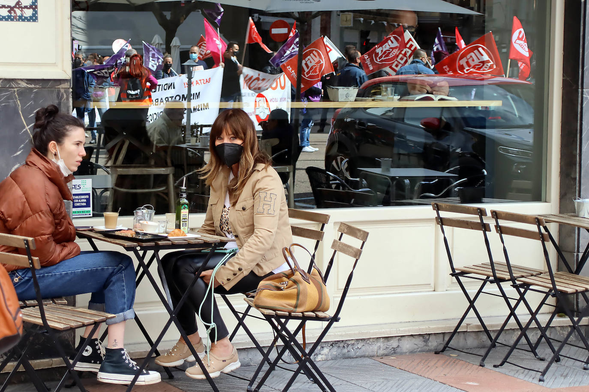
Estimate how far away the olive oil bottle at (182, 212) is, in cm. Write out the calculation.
Opposite edges: (183, 187), (182, 230)
Physical size ≈ 25.0 cm
Apparent size = √((183 - 182)² + (230 - 187)²) = 43 px
Focal length ≈ 1330 px
Distance = focal length × physical size / apparent size = 1330 × 25.0 / 43 = 773.3 cm
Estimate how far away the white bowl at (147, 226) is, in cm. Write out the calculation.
Opposite edges: (139, 224), (158, 226)
Physical size ≈ 10.1 cm
Apparent size = √((158 - 139)² + (226 - 224)²) = 19 px
Distance = focal length × physical size / apparent size = 1330 × 10.1 / 19 = 707.0 cm
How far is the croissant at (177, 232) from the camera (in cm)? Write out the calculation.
Opposite edges: (167, 234), (186, 233)
Physical size ≈ 9.9 cm
Apparent size = √((186 - 167)² + (234 - 233)²) = 19 px
Distance = focal length × physical size / apparent size = 1330 × 9.9 / 19 = 693.0 cm
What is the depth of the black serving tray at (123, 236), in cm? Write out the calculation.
Opposite edges: (98, 231), (160, 240)
Physical size ≈ 32.2 cm
Apparent size = √((160 - 98)² + (240 - 231)²) = 63 px
Distance = focal length × physical size / apparent size = 1330 × 32.2 / 63 = 679.8 cm
